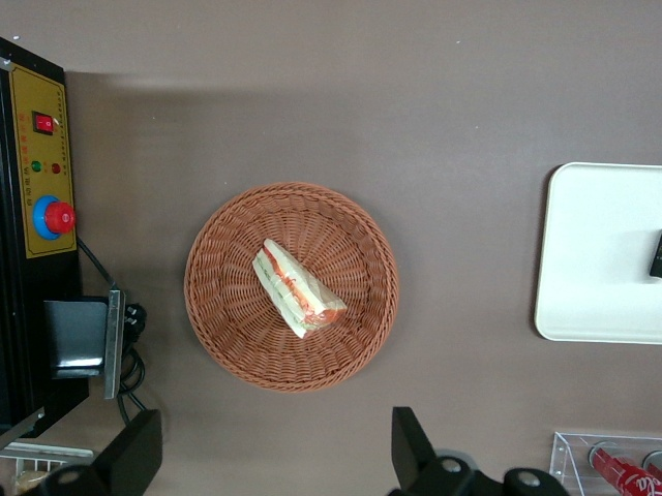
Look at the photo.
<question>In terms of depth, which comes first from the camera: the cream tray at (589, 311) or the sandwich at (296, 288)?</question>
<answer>The sandwich.</answer>
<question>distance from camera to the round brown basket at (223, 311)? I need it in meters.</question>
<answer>Around 0.593 m.</answer>
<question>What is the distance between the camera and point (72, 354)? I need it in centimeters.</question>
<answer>Around 50.6 cm.</answer>
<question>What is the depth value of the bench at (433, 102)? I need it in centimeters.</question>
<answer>Around 57.2 cm.</answer>
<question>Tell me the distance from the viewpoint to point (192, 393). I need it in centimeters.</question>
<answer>Around 61.6 cm.</answer>
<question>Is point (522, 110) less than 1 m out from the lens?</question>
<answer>Yes.</answer>
